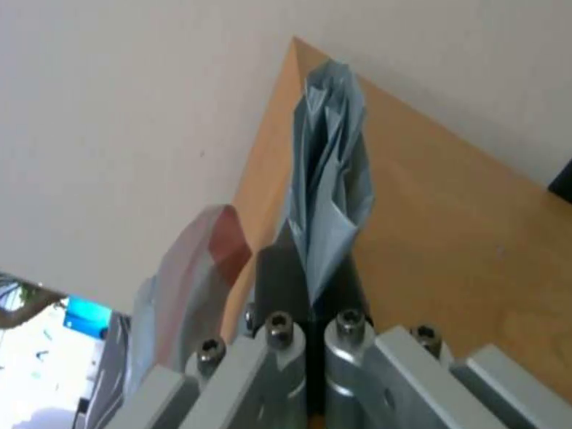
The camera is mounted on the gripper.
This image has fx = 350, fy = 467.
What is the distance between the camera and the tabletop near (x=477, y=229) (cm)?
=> About 25.5 cm
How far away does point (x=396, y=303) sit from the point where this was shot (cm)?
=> About 16.8 cm
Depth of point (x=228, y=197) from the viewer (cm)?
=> About 47.0 cm
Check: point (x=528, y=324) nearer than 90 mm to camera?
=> No
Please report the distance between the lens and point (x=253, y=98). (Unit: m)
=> About 0.410 m
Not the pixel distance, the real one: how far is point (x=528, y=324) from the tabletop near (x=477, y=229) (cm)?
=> About 6.0 cm
